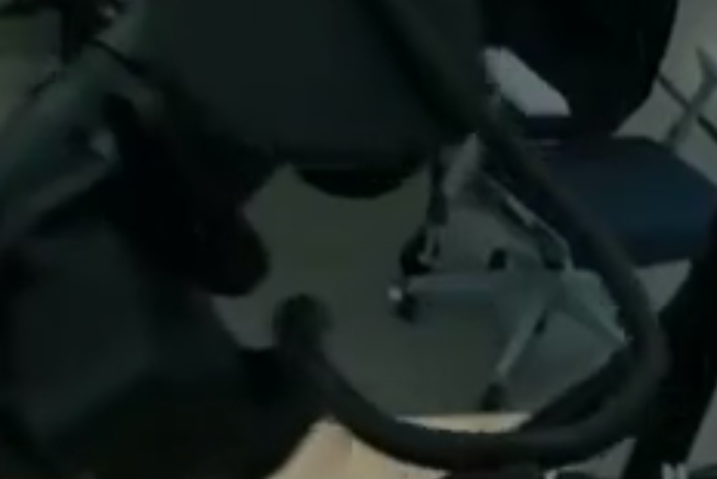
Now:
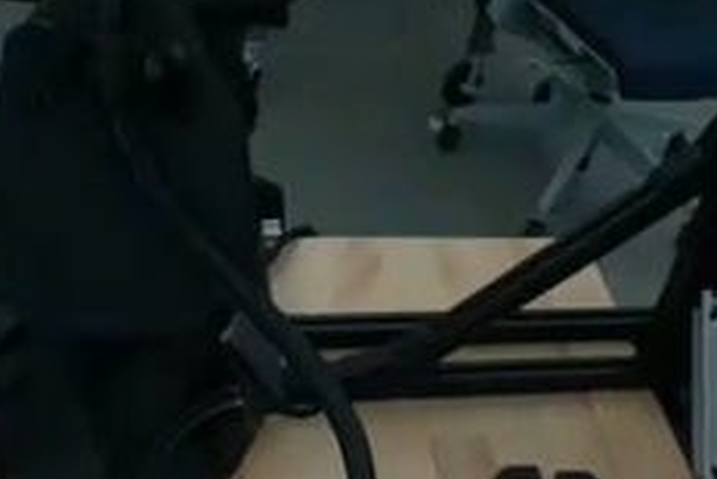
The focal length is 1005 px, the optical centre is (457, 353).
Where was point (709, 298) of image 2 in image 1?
[669, 471]
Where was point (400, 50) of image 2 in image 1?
[358, 223]
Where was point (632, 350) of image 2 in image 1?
out of view
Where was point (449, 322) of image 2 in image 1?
out of view
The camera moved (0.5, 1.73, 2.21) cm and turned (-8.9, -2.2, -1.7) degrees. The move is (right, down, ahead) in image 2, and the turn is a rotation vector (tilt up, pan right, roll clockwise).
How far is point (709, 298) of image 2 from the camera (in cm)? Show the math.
Same point in image 1: (669, 471)
Lens distortion: small
Without the rotation = (669, 471) rotated by (8.9, 2.2, 1.7) degrees = (707, 322)
Disparity in y = 322 - 298 = 24 px
Pixels from centre = 322 - 353 = -31 px
Depth = (focal length * move down - pixels from centre * move ahead) / disparity = (1005 * 1.73 - (-31) * 2.21) / 24 = (1738.65 - (-68.51)) / 24 = 1807.16 / 24 = 75.3 cm
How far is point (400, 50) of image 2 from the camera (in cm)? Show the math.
Same point in image 1: (358, 223)
Lens distortion: small
Without the rotation = (358, 223) rotated by (8.9, 2.2, 1.7) degrees = (401, 58)
Disparity in y = 58 - 50 = 8 px, too small to triangulate
Depth by eye ≈ 304.0 cm
